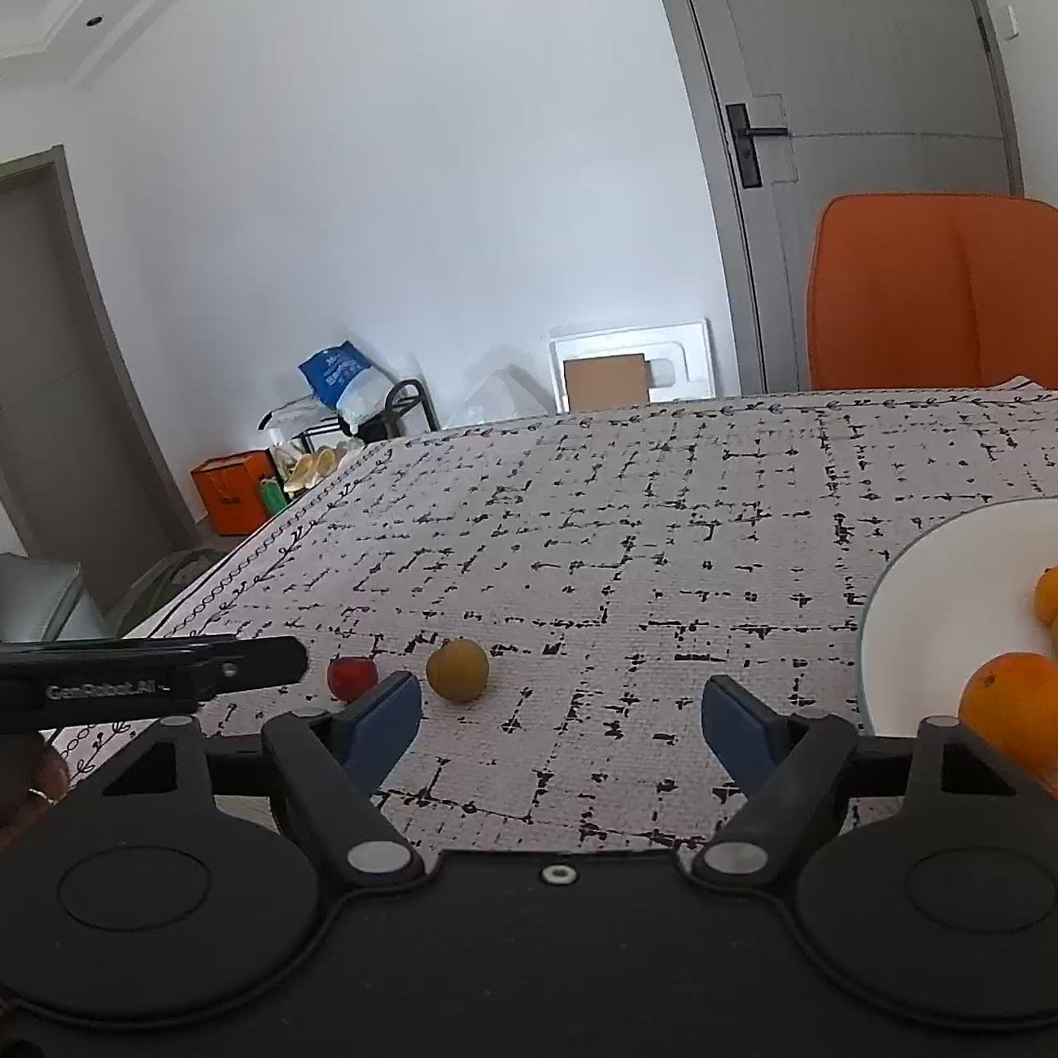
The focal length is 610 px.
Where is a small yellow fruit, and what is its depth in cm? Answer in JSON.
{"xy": [458, 666], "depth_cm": 24.3}
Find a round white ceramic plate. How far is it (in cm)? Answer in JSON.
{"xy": [950, 604], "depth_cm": 19.6}
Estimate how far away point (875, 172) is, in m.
1.19
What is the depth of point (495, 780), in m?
0.21
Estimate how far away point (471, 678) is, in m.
0.24
